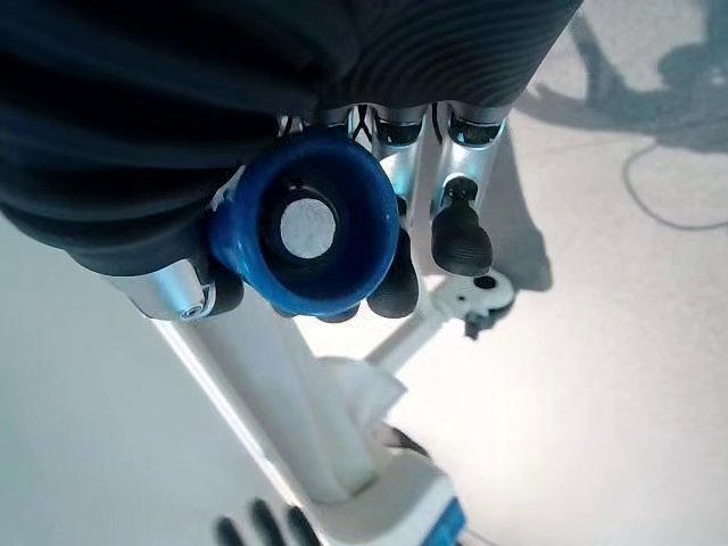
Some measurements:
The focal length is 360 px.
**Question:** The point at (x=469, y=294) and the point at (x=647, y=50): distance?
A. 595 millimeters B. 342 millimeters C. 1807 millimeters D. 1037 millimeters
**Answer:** B

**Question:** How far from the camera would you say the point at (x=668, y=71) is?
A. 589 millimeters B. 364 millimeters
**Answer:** B

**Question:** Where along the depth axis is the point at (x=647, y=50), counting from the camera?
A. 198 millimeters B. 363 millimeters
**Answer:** B

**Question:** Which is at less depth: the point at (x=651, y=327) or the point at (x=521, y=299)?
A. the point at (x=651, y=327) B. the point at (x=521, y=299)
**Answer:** A

